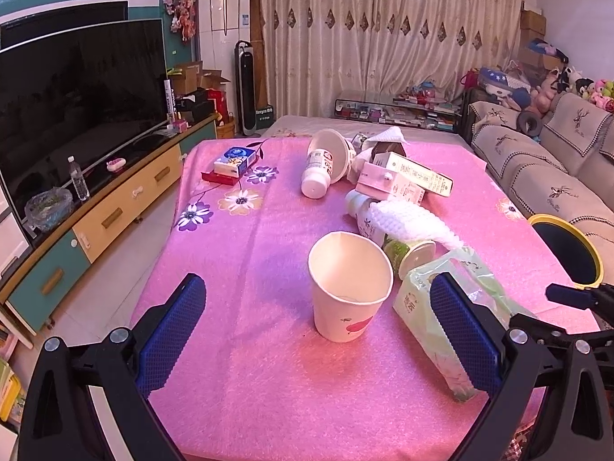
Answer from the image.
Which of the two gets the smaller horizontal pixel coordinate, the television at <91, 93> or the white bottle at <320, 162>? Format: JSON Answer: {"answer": "the television"}
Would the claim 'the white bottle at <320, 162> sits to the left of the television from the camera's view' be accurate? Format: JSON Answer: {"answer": "no"}
